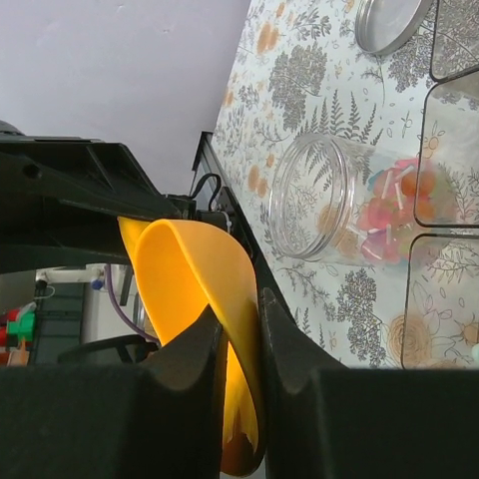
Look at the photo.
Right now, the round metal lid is 31.3 centimetres from the gripper tips.
